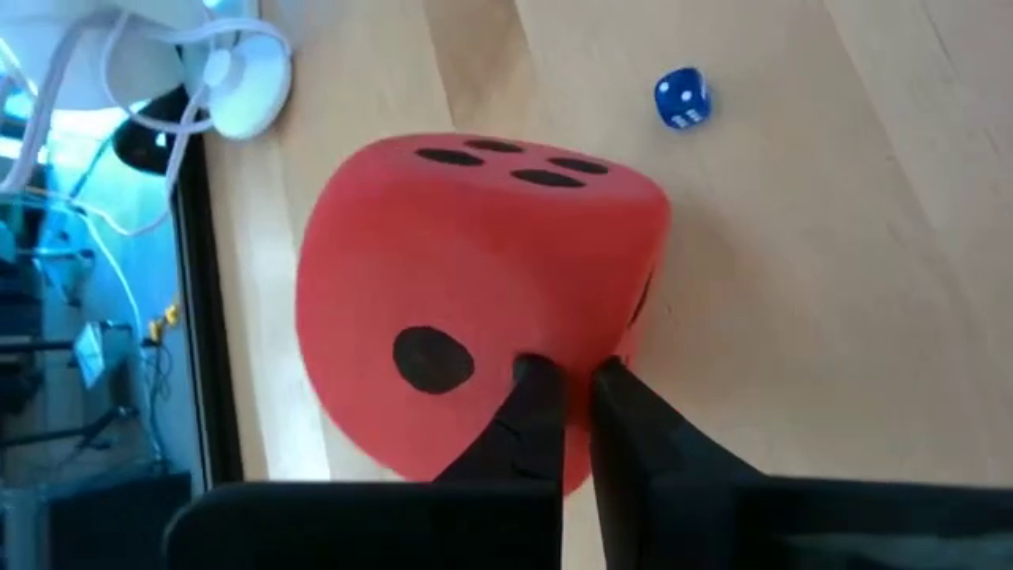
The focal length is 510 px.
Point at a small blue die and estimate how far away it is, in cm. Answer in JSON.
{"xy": [681, 94], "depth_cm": 16.5}
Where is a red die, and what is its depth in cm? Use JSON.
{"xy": [483, 239], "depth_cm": 10.2}
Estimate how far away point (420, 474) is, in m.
0.127
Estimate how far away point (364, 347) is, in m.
0.123
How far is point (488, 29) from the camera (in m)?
0.222
